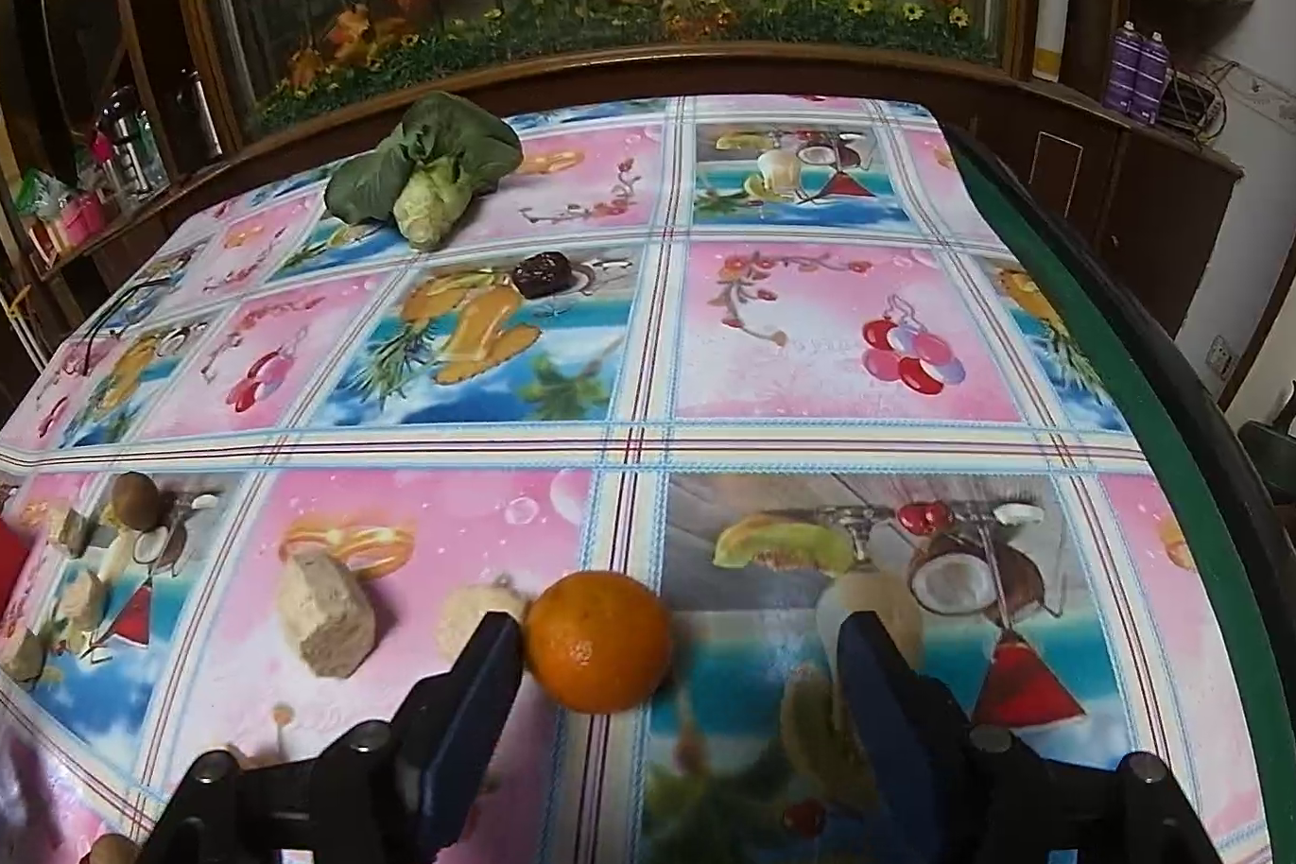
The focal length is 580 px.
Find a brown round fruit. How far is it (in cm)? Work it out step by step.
Position in the image: (596, 630)
Endpoints: (526, 642), (670, 642)
Size in the image = 670 - 526 = 144 px
True size ≈ 3.0 cm
Depth = focal length × true size / size in the image = 580 × 3.0 / 144 = 12.1 cm
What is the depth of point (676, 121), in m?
0.349
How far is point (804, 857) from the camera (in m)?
0.100
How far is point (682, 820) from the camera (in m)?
0.108
